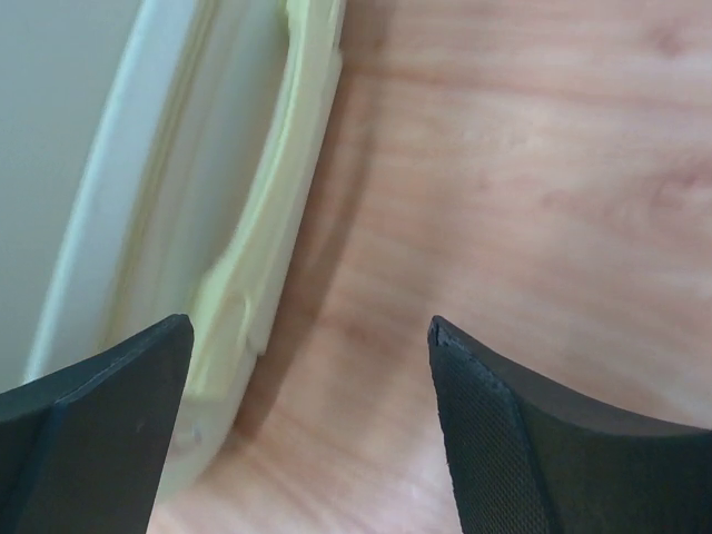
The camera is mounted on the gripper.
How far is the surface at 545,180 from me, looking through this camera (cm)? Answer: About 21.5cm from the camera.
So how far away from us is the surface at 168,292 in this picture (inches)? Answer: Roughly 6.9in from the viewpoint.
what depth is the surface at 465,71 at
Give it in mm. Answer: 252mm from the camera.
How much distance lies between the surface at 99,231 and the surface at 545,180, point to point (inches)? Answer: 7.1in or so.
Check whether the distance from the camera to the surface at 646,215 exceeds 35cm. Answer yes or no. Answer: No.
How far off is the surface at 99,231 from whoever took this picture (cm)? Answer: Somewhere near 13.3cm.
